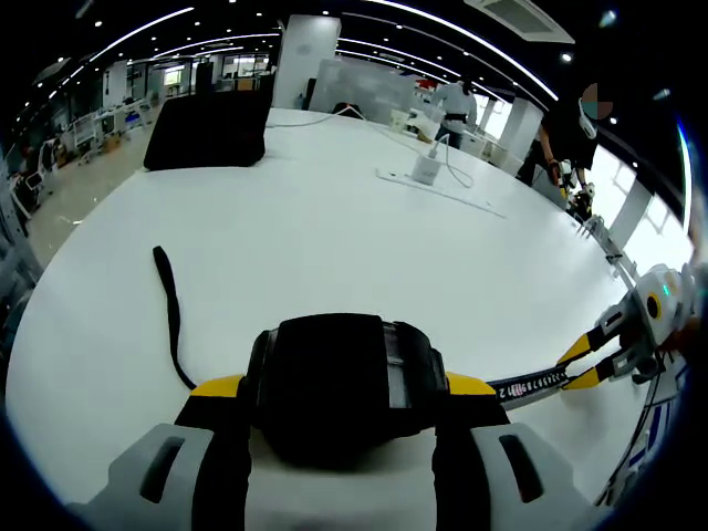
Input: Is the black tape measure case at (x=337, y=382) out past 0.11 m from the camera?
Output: No.
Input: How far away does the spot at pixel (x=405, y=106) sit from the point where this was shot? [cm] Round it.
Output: 86 cm.
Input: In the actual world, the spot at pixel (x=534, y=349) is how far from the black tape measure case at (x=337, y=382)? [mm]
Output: 259 mm.
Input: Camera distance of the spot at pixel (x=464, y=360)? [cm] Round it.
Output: 17 cm.
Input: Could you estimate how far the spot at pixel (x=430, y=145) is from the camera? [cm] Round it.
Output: 75 cm.
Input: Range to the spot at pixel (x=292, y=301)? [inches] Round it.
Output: 7 in.
